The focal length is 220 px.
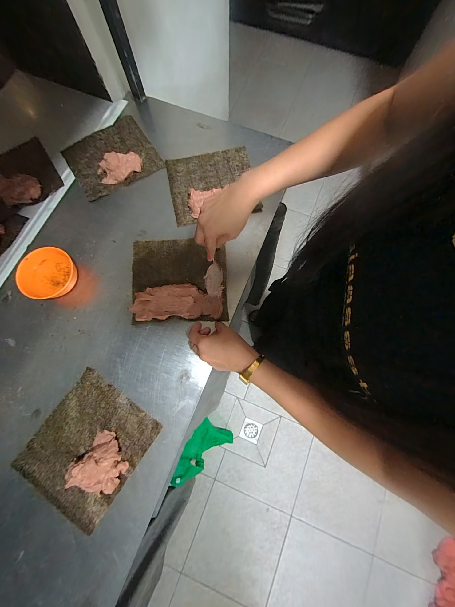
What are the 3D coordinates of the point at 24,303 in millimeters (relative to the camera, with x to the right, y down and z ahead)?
(-424, 0, 463)

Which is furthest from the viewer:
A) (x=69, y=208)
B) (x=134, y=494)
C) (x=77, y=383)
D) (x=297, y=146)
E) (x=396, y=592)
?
(x=396, y=592)

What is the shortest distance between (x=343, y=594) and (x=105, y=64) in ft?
6.97

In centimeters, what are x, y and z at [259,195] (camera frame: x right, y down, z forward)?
(4.6, -15.6, 31.8)

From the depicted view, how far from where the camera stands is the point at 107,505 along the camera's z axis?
0.37 meters

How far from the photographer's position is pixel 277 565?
101.1cm

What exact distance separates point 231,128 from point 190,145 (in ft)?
0.37

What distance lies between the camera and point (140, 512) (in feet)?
1.22

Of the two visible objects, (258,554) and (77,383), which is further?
(258,554)

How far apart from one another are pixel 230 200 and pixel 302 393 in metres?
0.29

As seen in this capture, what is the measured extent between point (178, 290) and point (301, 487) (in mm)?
1208

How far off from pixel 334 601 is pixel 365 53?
3470 millimetres

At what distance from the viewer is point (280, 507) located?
1.07 meters

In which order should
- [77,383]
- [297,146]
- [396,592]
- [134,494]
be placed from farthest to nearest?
[396,592] → [77,383] → [134,494] → [297,146]

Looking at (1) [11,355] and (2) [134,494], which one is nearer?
(2) [134,494]

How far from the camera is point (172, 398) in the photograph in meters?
0.42

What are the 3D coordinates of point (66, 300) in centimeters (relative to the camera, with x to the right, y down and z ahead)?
(-33.9, -0.5, 46.6)

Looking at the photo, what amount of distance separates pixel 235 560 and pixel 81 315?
1.31m

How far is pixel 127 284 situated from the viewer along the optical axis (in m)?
0.47

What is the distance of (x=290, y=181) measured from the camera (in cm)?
32.0

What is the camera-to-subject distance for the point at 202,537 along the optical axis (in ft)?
3.35

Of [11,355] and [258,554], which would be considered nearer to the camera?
[11,355]

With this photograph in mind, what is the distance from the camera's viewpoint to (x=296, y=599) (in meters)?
1.01
